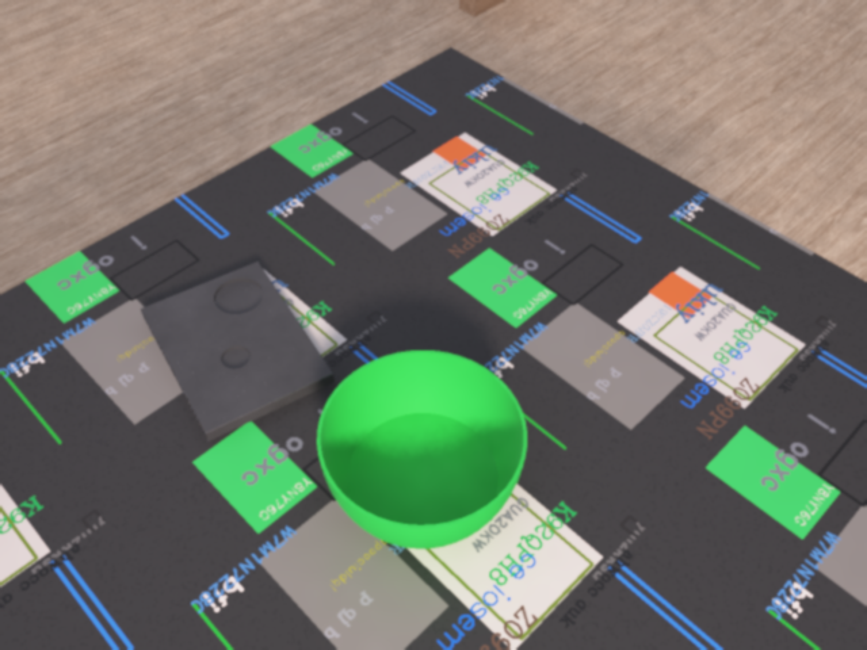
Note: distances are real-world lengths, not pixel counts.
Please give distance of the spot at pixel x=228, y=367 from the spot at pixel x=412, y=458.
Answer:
0.17 m
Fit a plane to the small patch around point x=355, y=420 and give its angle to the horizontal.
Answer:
71°
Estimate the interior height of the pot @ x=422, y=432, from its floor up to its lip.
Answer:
0.06 m
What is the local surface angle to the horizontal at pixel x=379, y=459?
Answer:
0°
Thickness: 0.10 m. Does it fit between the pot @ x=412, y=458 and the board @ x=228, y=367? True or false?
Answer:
False
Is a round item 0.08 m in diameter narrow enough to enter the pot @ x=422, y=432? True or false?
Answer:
True
